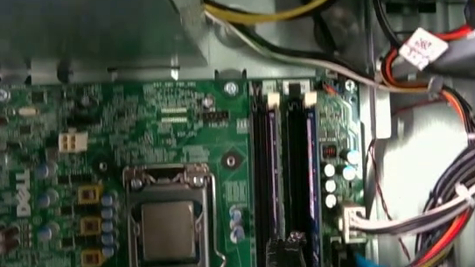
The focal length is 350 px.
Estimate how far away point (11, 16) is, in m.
0.106
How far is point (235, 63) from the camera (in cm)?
22.0
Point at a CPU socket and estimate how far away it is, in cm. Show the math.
Position in the image: (170, 209)
Edges: (129, 221), (210, 221)
Size in the image = 210 − 129 = 81 px
True size ≈ 4.7 cm
Distance from the camera = focal length × true size / size in the image = 350 × 4.7 / 81 = 20.3 cm
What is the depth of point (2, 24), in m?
0.113
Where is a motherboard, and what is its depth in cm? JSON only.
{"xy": [130, 191], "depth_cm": 20.2}
